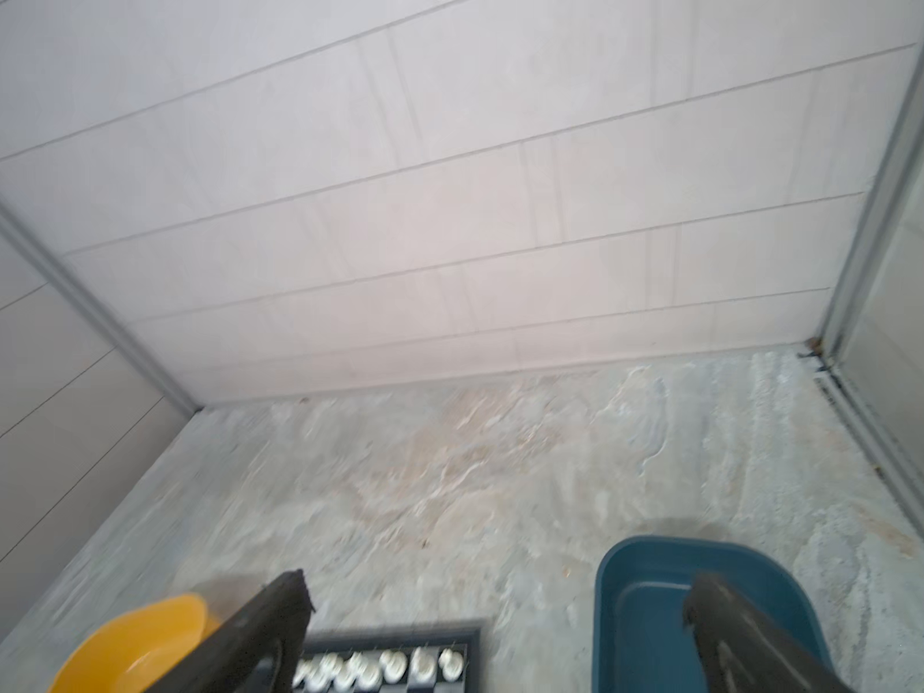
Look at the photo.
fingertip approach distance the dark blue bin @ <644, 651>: 0.149 m
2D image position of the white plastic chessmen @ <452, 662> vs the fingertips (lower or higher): lower
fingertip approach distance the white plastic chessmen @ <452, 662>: 0.149 m
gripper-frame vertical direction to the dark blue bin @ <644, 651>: down
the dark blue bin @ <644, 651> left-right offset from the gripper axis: 0.141 m right
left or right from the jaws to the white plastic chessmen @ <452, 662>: left
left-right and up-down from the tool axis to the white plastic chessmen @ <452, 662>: 0.037 m left, 0.300 m down
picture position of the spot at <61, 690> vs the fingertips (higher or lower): lower
